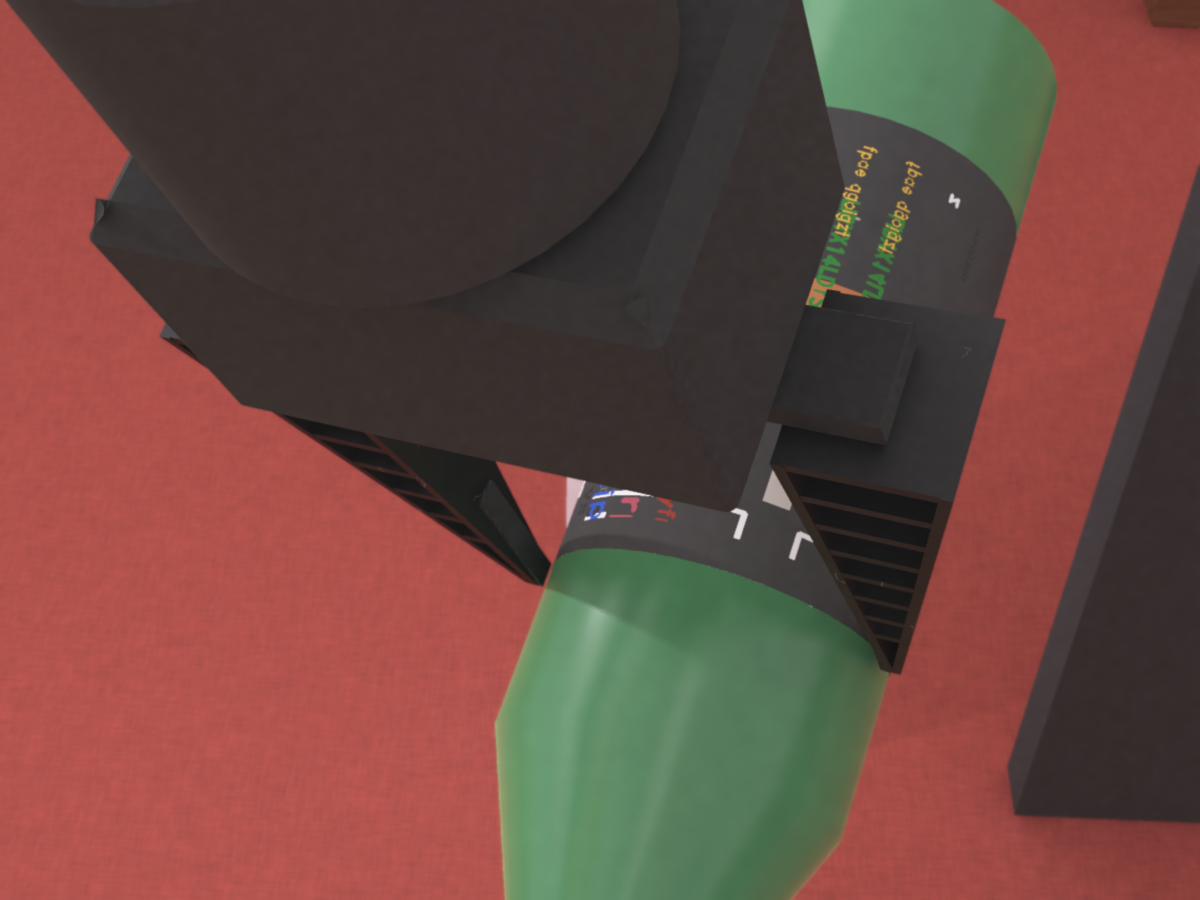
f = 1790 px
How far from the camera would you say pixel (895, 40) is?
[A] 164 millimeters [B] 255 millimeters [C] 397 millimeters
C
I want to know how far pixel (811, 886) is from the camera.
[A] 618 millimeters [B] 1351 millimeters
B
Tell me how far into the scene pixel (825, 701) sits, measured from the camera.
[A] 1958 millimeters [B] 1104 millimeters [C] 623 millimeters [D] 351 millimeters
D
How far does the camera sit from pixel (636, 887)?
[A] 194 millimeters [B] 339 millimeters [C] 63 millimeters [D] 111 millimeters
B
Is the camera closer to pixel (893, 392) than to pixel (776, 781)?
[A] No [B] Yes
B
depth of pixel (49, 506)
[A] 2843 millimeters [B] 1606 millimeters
B
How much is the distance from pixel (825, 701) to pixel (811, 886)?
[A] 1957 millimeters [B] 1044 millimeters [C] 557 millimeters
B
